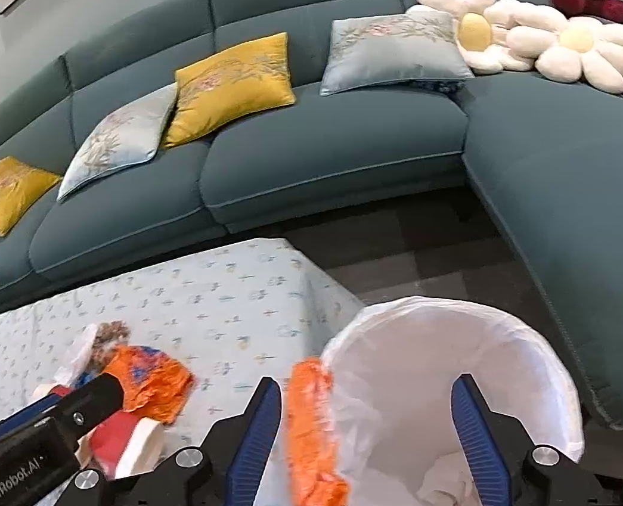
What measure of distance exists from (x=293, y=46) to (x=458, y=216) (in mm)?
846

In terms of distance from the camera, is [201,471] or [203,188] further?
[203,188]

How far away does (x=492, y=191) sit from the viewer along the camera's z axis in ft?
2.340

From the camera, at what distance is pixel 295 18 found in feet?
3.925

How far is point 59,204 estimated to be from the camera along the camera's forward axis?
1.074 m

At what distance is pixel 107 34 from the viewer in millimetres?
1209

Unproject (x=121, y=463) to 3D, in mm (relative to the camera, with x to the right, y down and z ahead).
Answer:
(-201, 200, 292)

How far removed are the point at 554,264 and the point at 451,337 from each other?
279mm

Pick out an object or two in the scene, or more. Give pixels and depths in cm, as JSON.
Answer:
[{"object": "teal sectional sofa", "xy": [603, 204], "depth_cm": 49.4}, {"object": "white-lined trash bin", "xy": [483, 359], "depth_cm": 36.8}]

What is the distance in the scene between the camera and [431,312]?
36.1 cm

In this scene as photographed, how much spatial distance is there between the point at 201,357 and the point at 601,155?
821 mm

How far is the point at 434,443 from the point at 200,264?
41.5 centimetres

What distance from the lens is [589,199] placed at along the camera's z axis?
0.511 meters

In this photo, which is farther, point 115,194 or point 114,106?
point 114,106

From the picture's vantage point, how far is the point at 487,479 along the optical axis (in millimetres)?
70

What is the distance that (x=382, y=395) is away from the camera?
1.378 feet

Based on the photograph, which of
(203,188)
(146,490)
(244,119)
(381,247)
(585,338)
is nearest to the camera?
(146,490)

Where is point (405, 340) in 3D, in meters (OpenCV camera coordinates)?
(0.100, 0.093, 0.382)
